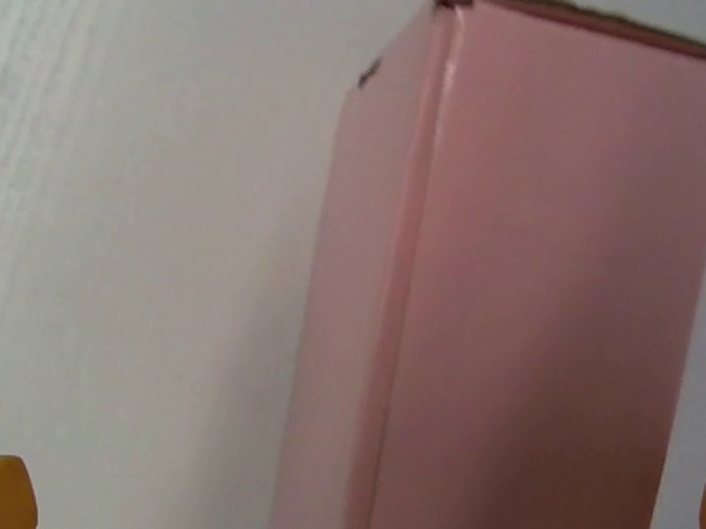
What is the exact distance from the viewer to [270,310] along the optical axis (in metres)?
0.174

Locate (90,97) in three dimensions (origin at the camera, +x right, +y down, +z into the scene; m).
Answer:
(-0.064, -0.041, 0.162)

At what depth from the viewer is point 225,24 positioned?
0.538ft

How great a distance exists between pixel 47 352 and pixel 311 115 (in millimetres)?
88

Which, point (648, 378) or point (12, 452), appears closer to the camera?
point (648, 378)

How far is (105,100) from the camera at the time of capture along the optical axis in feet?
0.533

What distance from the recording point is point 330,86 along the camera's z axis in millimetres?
169

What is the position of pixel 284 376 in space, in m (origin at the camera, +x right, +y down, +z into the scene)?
(-0.018, 0.029, 0.177)

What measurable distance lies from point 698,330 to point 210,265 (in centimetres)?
13.9

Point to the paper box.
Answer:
[521, 334]

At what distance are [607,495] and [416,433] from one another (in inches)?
1.04

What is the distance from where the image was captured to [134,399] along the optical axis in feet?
0.565

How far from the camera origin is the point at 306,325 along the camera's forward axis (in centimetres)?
16.8

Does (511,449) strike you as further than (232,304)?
No

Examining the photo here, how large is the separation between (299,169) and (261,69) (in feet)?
0.087

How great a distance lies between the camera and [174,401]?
0.174 meters

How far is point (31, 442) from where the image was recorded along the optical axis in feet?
0.559

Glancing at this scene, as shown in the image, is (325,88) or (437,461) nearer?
(437,461)
